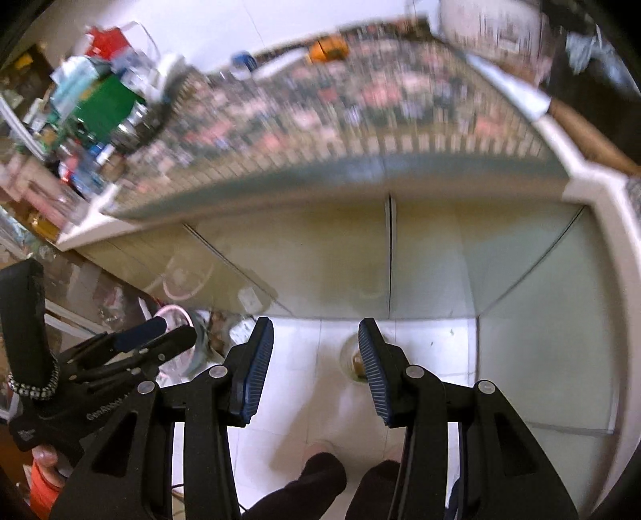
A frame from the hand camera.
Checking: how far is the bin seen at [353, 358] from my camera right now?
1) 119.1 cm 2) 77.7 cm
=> 2) 77.7 cm
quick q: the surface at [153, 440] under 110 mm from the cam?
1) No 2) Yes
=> 2) Yes
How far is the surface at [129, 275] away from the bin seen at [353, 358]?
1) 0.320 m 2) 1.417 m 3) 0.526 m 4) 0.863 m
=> 4) 0.863 m
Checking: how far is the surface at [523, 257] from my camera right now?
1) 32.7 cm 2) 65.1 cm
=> 1) 32.7 cm
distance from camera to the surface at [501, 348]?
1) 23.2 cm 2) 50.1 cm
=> 2) 50.1 cm
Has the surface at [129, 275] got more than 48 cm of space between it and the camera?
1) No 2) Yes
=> 2) Yes
